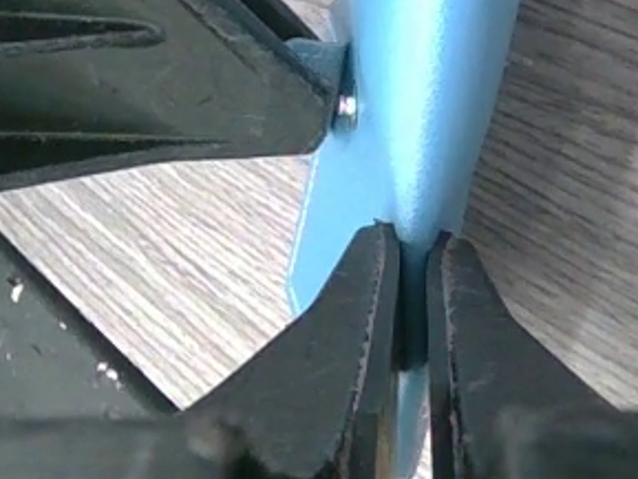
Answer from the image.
[request] Depth estimate for pixel (376, 413), please.
[reply] 8.4 centimeters
[request] Depth estimate for pixel (131, 32), please.
[reply] 14.8 centimeters
[request] Depth estimate for pixel (568, 107), please.
[reply] 17.7 centimeters
